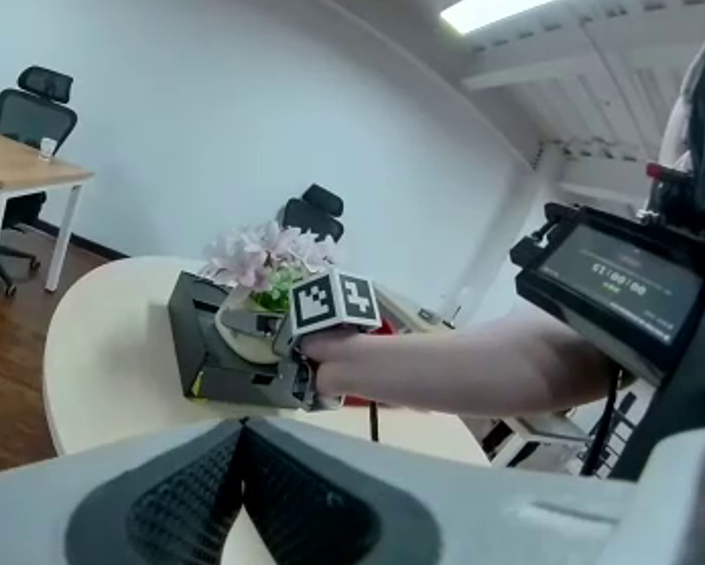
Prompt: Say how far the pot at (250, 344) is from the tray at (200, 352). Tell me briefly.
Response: About 0.07 meters, straight-line.

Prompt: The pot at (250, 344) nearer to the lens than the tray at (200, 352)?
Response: No.

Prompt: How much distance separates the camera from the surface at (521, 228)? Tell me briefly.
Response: About 3.24 meters.

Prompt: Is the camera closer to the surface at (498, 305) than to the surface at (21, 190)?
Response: No.

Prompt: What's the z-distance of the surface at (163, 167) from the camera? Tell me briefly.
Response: It's roughly 1.85 meters from the lens.

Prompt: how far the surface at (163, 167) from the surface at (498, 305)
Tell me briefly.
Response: Around 3.53 meters.

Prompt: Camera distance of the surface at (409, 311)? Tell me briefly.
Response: I'd say 2.38 meters.

